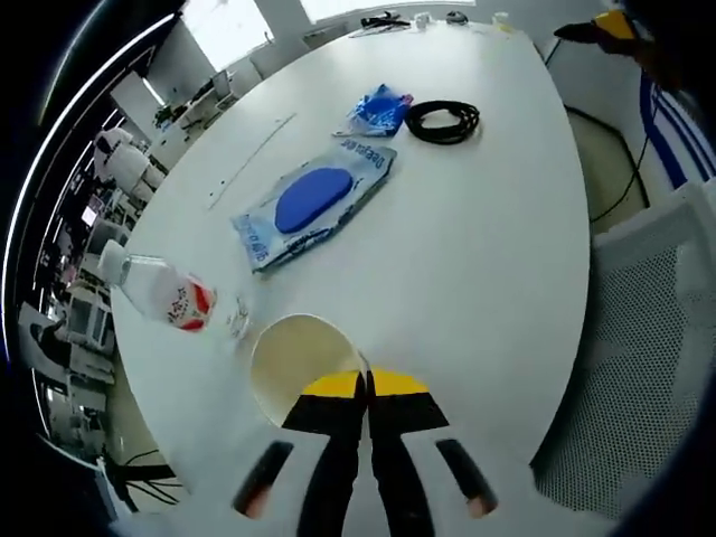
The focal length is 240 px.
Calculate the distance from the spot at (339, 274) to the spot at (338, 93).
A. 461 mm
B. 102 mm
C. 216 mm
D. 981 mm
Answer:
A
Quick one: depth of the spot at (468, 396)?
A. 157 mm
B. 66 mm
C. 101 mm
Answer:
A
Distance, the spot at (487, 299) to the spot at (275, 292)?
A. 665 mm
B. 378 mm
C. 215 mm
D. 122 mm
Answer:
C
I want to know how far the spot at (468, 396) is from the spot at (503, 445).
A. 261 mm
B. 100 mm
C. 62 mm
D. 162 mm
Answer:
C
